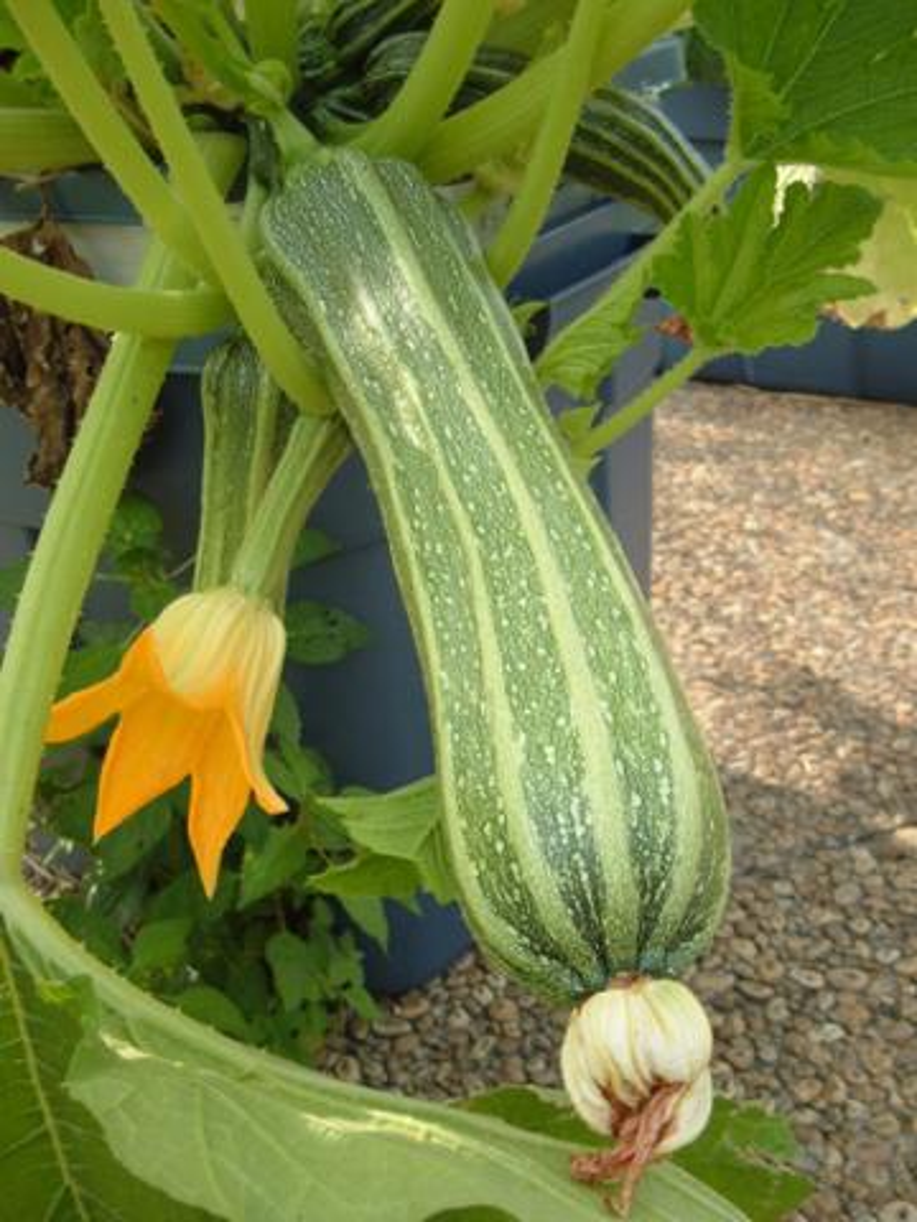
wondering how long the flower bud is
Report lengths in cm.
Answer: 6.4 cm
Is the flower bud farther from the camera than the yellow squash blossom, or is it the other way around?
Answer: The yellow squash blossom
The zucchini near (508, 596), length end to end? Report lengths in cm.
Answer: 27.2 cm
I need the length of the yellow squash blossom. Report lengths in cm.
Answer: 9.6 cm
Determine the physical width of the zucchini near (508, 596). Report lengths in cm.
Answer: 6.8 cm
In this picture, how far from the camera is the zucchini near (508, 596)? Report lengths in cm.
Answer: 93.4 cm
